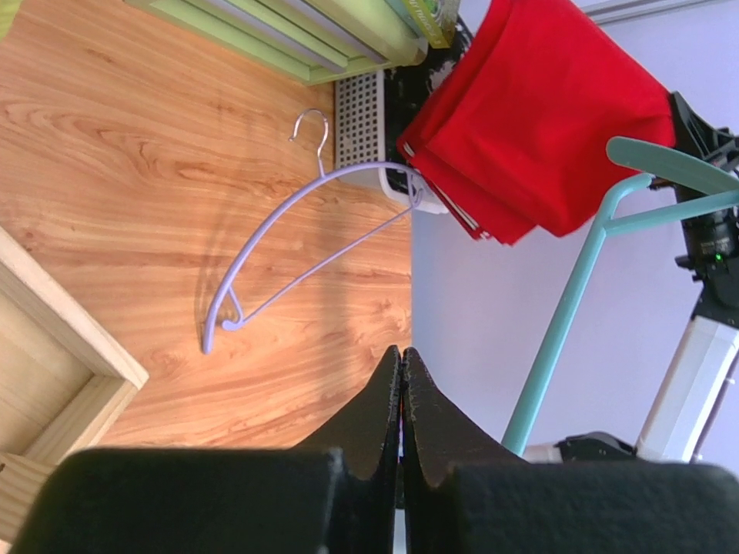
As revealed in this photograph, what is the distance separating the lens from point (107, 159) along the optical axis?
460mm

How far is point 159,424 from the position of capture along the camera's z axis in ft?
1.65

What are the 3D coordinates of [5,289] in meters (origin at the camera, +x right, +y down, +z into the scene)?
(-0.262, 0.009, 0.375)

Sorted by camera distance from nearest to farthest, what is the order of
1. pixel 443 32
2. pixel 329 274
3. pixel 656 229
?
pixel 443 32
pixel 329 274
pixel 656 229

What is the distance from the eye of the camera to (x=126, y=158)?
0.48 metres

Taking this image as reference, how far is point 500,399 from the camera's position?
0.95 metres

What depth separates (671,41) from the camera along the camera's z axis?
0.80m

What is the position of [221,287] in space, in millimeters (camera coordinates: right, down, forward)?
(-161, 11, 555)

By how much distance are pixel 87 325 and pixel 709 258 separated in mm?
626

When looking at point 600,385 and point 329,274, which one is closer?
point 329,274

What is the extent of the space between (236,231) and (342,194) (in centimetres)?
23.6

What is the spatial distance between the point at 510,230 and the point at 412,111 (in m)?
0.25

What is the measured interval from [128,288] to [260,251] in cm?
18.2

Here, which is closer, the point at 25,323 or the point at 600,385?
the point at 25,323

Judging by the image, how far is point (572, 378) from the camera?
0.89m

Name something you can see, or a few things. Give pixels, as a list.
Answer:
- teal hanger (563, 335)

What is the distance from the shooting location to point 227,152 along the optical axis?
583 millimetres

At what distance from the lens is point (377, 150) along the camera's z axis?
27.13 inches
